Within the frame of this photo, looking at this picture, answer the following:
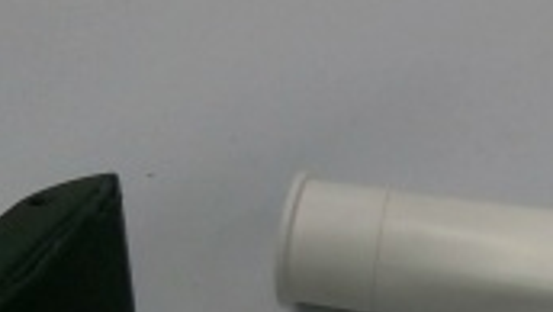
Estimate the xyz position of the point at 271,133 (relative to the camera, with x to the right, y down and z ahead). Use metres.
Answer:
(-0.001, -0.006, 0.175)

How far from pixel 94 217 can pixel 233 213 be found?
7.8cm

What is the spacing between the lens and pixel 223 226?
0.159 m

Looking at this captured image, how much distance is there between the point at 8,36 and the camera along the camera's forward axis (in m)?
0.214

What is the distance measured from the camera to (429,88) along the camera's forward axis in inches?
6.99

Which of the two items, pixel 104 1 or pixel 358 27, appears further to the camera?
pixel 104 1

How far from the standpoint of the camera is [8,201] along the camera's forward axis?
17.4 cm

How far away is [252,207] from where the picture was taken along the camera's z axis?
162 mm

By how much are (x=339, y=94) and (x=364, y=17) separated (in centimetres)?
3.2

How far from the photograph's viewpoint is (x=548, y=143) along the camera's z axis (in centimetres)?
16.1

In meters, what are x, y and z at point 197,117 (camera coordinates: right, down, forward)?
(-0.019, -0.010, 0.182)

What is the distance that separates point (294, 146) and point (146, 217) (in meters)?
0.038

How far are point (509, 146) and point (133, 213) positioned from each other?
9.0cm

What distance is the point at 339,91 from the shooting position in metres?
0.182

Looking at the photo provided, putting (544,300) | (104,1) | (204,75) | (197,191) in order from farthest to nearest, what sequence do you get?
(104,1) > (204,75) > (197,191) > (544,300)

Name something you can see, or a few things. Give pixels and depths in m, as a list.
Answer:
- tube [516,268]: 0.125 m

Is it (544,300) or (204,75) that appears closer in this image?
(544,300)

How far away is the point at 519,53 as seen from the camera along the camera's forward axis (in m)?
0.181
